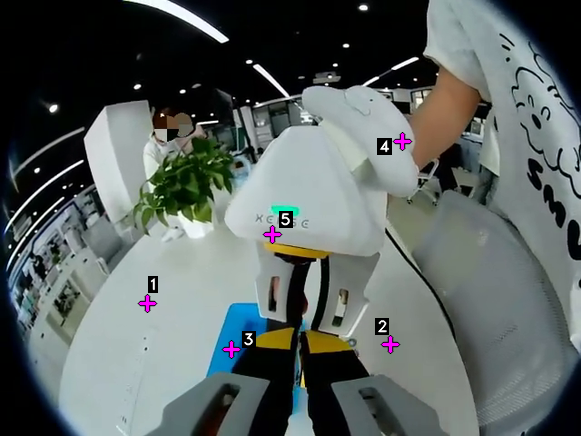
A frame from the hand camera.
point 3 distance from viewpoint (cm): 24.0
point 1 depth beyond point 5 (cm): 31.2
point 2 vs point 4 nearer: point 4
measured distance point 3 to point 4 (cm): 31.4
